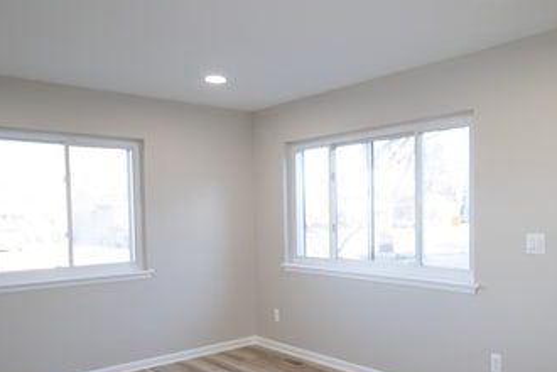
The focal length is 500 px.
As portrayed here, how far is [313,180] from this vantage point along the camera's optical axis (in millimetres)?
5150

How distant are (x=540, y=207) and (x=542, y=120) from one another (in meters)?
0.55

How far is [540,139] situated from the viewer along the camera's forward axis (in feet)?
9.98

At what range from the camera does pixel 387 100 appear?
163 inches

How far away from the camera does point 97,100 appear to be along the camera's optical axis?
4796 mm

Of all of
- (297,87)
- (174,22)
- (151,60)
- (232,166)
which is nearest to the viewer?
(174,22)

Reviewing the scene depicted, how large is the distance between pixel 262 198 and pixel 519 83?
3.07m

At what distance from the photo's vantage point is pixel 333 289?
4628mm

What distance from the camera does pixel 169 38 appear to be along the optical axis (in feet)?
11.1

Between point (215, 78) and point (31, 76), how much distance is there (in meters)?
1.46

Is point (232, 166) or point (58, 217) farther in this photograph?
point (232, 166)

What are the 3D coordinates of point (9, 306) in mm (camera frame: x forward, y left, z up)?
(4278, 2143, -999)

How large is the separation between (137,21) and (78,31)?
1.44 feet

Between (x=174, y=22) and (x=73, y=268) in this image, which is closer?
(x=174, y=22)

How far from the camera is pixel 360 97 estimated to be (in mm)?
4408

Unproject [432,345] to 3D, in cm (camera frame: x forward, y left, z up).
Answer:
(365, -121, -125)

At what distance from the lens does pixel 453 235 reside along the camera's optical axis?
3640mm

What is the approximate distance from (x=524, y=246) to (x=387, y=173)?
146cm

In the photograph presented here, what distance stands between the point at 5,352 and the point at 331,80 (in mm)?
3477

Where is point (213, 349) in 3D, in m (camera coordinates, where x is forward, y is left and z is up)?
(5.26, 0.67, -1.74)

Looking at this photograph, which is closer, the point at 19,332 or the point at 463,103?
the point at 463,103

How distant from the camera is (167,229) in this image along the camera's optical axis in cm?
510

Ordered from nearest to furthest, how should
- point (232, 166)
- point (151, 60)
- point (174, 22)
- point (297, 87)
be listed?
point (174, 22) → point (151, 60) → point (297, 87) → point (232, 166)
